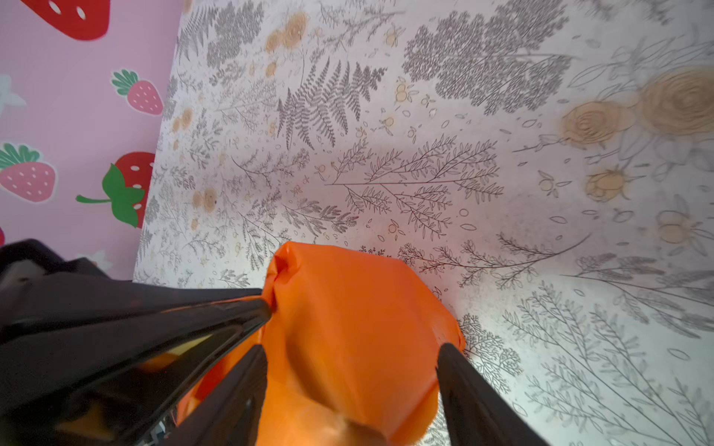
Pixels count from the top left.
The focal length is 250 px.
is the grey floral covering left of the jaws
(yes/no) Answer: no
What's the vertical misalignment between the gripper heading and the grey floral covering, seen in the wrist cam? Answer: up: 5.0 cm
